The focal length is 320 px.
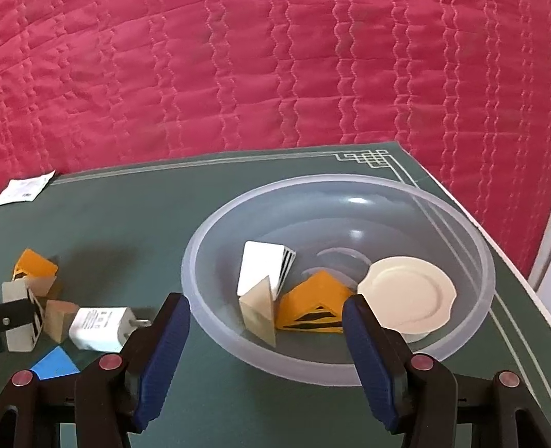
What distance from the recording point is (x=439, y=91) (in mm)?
467

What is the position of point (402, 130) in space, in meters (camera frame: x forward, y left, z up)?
(0.504, -0.221, 0.160)

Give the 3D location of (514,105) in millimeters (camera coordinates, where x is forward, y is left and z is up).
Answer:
(464, -476, 230)

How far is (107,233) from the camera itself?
12.74 inches

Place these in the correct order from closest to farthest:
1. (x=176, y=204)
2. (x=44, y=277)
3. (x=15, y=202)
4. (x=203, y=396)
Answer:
(x=203, y=396), (x=44, y=277), (x=176, y=204), (x=15, y=202)

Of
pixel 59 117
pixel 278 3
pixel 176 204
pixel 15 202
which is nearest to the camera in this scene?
pixel 176 204

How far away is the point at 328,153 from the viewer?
0.472m

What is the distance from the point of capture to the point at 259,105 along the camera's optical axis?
1.603 ft

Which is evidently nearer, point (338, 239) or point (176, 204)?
point (338, 239)

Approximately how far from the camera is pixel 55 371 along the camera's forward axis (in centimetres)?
14.6

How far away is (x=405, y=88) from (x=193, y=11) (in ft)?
1.210

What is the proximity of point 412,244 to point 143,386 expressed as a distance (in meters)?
0.247

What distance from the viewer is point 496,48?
0.415 meters

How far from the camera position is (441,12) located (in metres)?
0.396

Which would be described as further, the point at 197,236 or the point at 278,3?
the point at 278,3

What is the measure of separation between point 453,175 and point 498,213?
172mm

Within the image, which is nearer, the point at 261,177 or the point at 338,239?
the point at 338,239

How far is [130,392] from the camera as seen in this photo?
0.214ft

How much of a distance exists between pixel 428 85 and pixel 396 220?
33.3 centimetres

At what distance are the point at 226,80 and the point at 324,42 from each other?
6.67 inches

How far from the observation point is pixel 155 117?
1.610 ft

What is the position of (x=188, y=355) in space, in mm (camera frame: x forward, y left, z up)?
(185, 55, -84)
